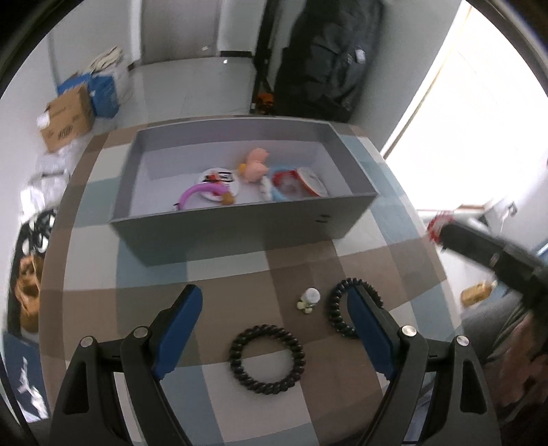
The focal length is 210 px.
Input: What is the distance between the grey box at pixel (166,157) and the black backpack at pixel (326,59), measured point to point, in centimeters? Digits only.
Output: 39.3
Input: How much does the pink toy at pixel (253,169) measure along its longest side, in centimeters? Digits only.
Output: 3.6
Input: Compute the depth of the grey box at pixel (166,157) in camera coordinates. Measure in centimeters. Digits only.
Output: 17.1
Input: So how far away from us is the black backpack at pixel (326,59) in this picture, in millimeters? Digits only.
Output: 321
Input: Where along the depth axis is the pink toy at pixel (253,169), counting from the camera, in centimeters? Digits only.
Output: 19.1
